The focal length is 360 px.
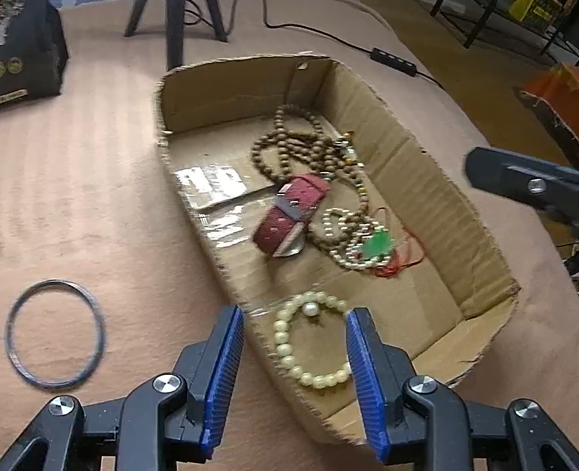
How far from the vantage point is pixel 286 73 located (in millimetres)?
283

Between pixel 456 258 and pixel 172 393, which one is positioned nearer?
pixel 172 393

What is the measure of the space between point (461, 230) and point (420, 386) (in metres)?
0.20

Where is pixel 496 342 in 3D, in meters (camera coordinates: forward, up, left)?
(0.257, -0.092, -0.176)

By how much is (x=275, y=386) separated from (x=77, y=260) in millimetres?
151

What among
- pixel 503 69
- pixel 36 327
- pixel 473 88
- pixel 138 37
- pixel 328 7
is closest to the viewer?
pixel 36 327

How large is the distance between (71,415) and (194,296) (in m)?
0.16

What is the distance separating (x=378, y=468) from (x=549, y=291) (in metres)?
0.27

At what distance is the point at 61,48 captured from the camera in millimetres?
266

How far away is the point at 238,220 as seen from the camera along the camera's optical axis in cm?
24.8

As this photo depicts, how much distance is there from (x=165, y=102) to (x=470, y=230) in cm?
24.3

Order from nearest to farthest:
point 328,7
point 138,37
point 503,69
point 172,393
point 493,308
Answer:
point 172,393 < point 493,308 < point 138,37 < point 328,7 < point 503,69

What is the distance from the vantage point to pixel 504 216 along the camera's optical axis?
343 mm

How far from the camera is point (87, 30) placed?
33.3 cm

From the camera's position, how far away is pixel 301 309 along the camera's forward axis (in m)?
0.22

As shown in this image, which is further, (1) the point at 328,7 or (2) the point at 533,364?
(1) the point at 328,7

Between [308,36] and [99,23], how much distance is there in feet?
0.91

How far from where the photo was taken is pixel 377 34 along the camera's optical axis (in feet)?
1.62

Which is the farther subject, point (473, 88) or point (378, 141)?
point (473, 88)

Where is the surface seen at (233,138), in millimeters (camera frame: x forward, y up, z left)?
(284, 80, 47)

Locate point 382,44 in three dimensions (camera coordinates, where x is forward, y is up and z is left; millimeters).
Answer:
(475, 290, -142)

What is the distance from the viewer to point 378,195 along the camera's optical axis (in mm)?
297

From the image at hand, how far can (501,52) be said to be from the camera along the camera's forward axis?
63.91 inches
